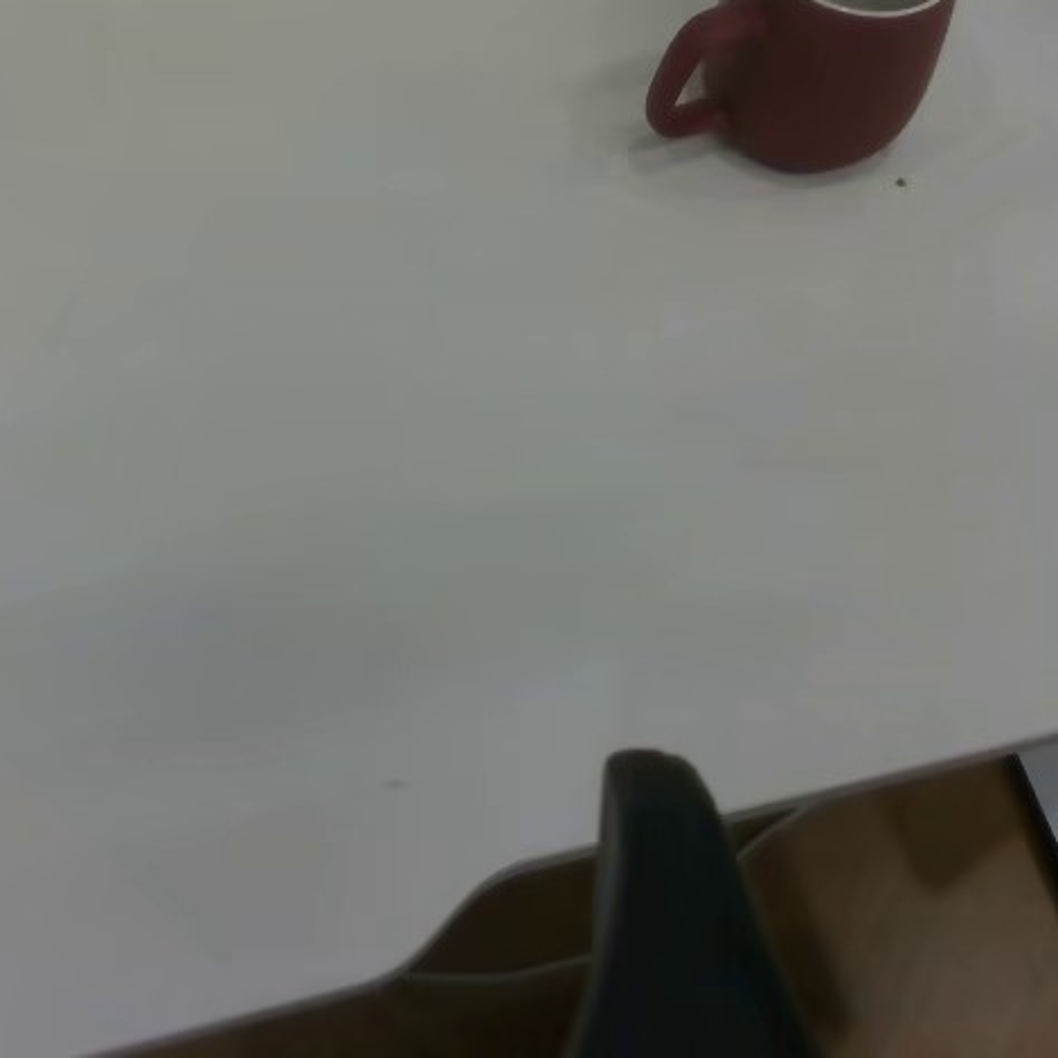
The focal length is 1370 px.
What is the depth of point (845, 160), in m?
0.585
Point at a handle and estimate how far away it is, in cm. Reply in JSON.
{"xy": [728, 23], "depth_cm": 53.2}
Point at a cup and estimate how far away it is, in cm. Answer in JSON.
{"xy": [818, 61], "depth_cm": 53.2}
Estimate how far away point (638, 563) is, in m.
0.502
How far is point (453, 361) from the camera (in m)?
0.540
